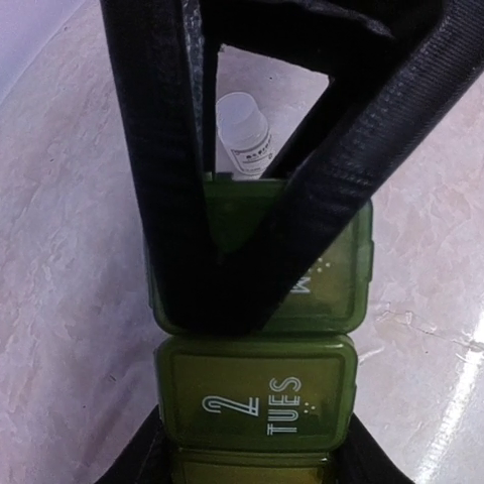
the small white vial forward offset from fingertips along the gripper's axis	159 mm
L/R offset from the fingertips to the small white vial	2 mm left
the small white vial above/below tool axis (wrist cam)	58 mm up
